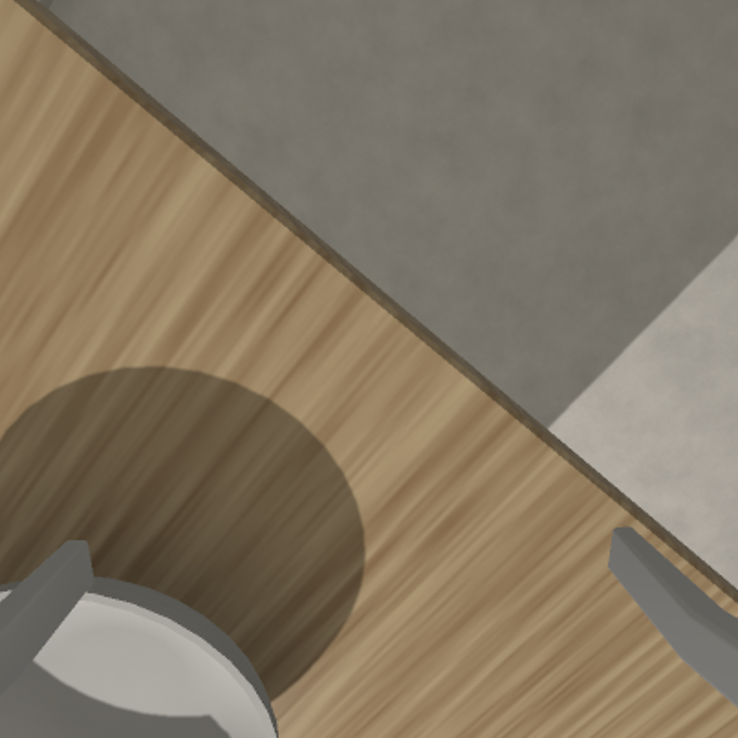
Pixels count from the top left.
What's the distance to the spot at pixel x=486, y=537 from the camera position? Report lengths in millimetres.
186 millimetres
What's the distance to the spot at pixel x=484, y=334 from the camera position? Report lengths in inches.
30.6 inches
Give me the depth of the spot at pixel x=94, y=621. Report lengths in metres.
0.192 metres
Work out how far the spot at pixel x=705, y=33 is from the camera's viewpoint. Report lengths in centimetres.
67.9 centimetres
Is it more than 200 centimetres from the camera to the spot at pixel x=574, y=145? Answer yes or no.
no
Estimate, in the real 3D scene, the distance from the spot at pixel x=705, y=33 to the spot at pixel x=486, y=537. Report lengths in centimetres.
79.0 centimetres
